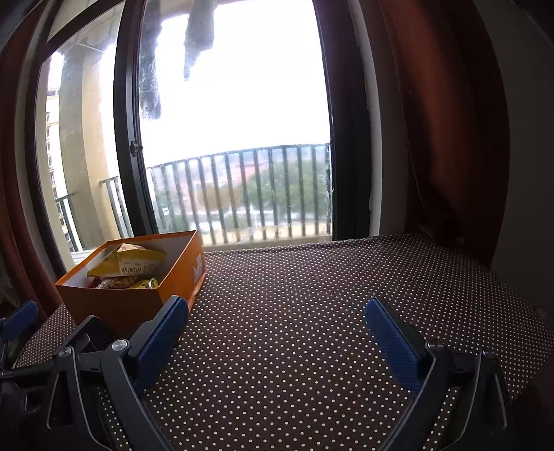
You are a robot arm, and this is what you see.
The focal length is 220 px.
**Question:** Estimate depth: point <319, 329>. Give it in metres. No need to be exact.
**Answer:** 0.33

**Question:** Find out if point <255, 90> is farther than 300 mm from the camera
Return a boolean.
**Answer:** true

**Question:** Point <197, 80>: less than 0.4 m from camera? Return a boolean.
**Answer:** false

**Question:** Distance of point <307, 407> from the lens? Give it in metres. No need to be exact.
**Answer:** 0.20

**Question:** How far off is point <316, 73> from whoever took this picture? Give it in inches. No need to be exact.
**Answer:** 25

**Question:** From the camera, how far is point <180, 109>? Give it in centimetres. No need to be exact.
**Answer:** 67

